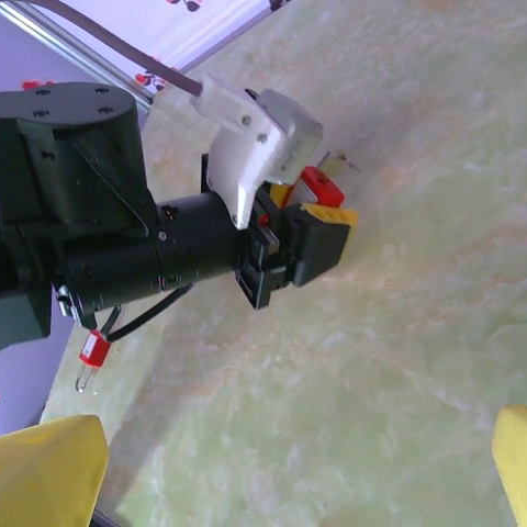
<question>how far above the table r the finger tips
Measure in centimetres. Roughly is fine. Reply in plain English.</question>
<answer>The tips are 20 cm up.</answer>
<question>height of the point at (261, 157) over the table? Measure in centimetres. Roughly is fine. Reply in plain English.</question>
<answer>It's 15 cm up.</answer>
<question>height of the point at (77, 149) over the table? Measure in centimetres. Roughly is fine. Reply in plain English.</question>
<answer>Its height is 23 cm.</answer>
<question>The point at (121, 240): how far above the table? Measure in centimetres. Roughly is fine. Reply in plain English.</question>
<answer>Its height is 18 cm.</answer>
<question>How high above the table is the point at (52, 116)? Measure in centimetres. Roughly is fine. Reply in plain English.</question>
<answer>Its height is 24 cm.</answer>
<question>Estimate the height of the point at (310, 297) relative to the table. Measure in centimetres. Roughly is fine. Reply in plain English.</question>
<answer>Its height is 0 cm.</answer>
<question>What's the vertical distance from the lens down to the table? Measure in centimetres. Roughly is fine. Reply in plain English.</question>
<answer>It's 27 cm up.</answer>
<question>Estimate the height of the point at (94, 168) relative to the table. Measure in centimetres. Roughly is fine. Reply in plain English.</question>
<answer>Its height is 22 cm.</answer>
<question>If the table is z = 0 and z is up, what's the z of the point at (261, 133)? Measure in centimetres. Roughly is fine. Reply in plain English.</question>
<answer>It's 15 cm up.</answer>
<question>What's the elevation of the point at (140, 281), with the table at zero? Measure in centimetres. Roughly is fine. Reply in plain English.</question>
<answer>It's 16 cm up.</answer>
